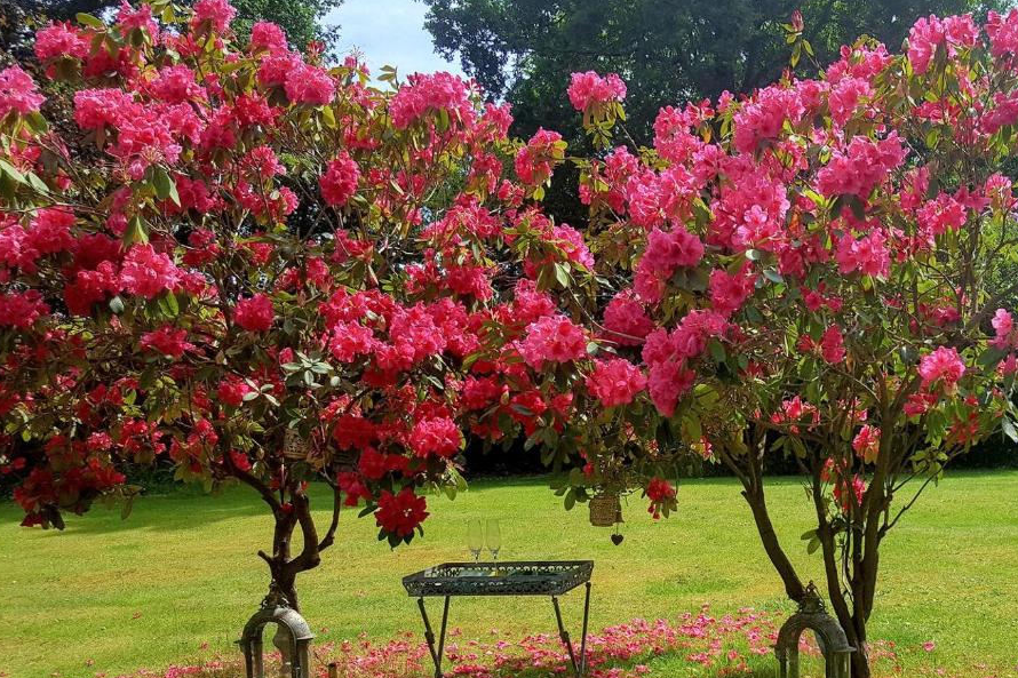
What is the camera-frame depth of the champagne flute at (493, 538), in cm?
502.3
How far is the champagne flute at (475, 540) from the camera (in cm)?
502.7
